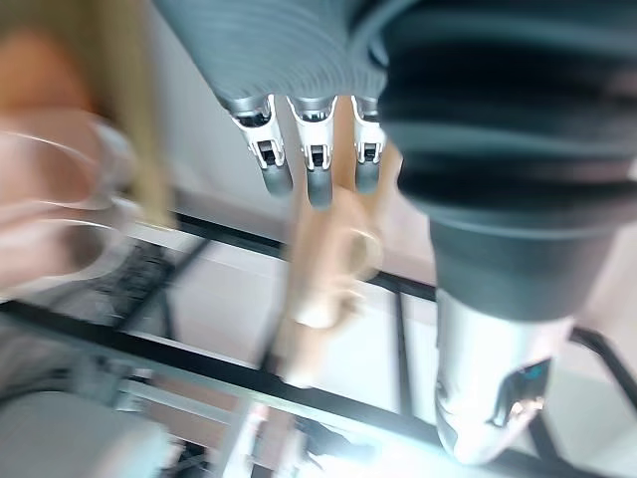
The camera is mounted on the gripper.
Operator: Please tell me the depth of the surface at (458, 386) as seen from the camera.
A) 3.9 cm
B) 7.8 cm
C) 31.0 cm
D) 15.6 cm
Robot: B)
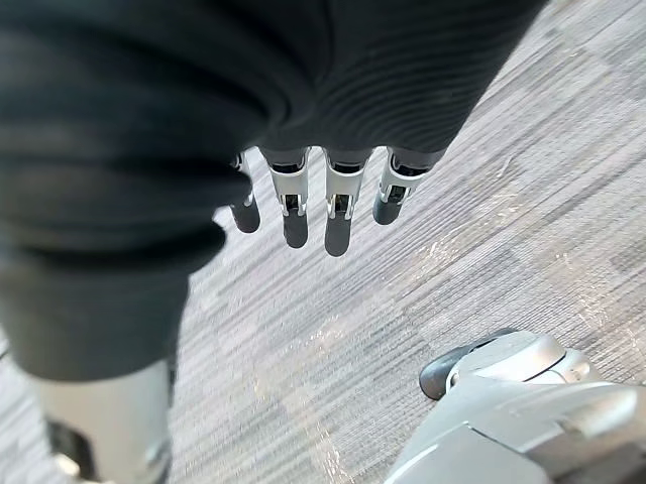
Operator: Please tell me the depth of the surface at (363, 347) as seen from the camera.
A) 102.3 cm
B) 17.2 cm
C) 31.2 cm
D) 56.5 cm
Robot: D)
